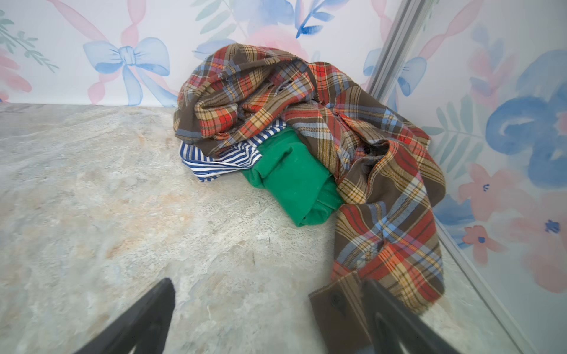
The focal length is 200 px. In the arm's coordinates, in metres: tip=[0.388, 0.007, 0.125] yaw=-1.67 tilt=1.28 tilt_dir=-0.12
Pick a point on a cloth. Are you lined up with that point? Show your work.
Cloth: pixel (288, 171)
Spot straight below the gripper: (259, 339)
Error right in the picture ≈ 0.026 m
Error up in the picture ≈ 0.135 m
Picture right, in the arm's axes = (cos(yaw), sin(yaw)) = (cos(-1.67), sin(-1.67)) = (-0.099, -0.995)
Picture up, in the arm's axes = (-sin(yaw), cos(yaw)) = (0.995, -0.099)
Move = error right × picture right + error up × picture up = 0.026 × (-0.099, -0.995) + 0.135 × (0.995, -0.099) = (0.132, -0.039) m
Target = tip + move = (0.388, 0.007) + (0.132, -0.039) = (0.520, -0.032) m
Distance to move = √(0.132² + (-0.039)²) = 0.138 m
Lined up (within 0.02 m)? 0.138 ≥ 0.02, so no
